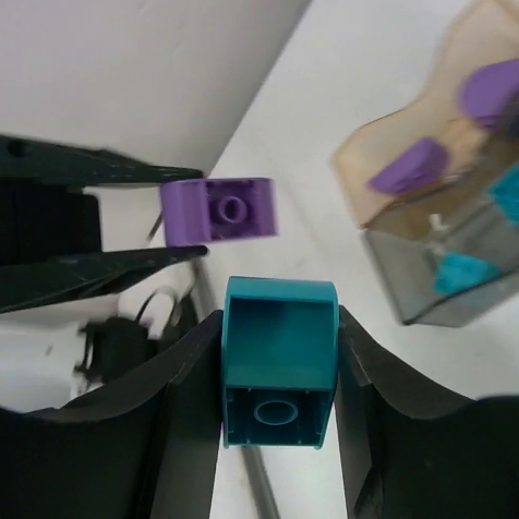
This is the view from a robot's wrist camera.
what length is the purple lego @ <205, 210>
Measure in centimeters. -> 5.7cm
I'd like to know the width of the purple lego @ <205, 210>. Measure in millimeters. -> 31mm
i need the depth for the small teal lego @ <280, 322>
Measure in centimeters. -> 12.5cm
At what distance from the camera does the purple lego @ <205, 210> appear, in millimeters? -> 212mm
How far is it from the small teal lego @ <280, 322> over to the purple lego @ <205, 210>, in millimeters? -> 104mm
